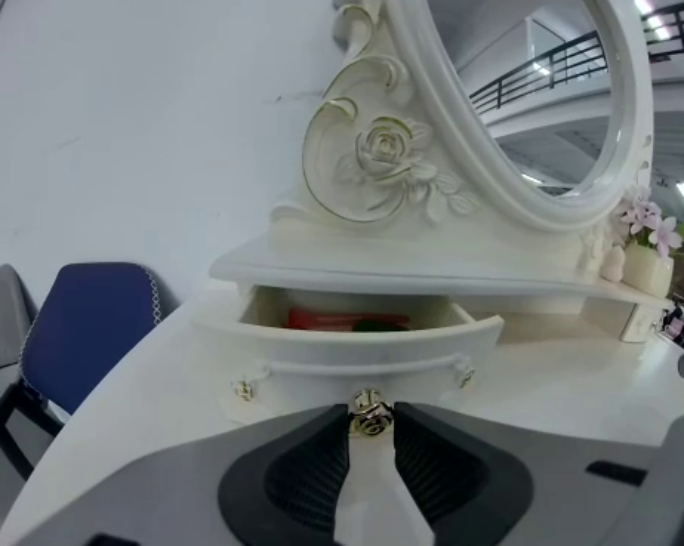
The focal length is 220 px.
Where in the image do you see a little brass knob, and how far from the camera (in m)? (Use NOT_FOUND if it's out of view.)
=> (372, 415), 0.09 m
